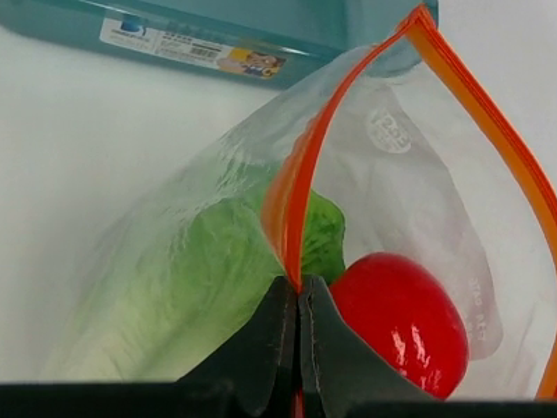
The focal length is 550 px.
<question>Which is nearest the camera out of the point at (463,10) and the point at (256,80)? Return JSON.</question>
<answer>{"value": "point at (256,80)"}</answer>
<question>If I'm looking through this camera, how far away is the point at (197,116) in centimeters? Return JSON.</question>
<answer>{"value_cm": 40.5}</answer>
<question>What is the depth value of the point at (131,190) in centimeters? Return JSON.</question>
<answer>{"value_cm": 36.6}</answer>
